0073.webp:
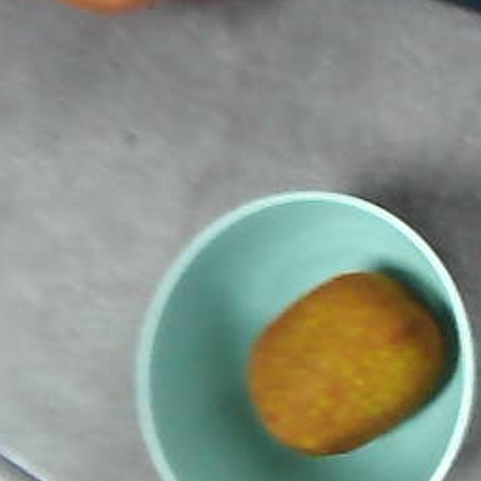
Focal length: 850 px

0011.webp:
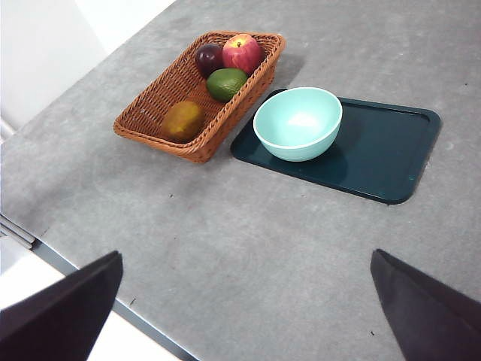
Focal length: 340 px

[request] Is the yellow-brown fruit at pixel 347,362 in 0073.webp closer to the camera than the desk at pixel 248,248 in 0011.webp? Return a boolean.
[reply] true
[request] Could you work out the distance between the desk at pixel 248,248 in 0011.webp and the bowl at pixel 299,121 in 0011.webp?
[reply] 8.2 in
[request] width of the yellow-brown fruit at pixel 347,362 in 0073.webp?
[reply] 2.7 in
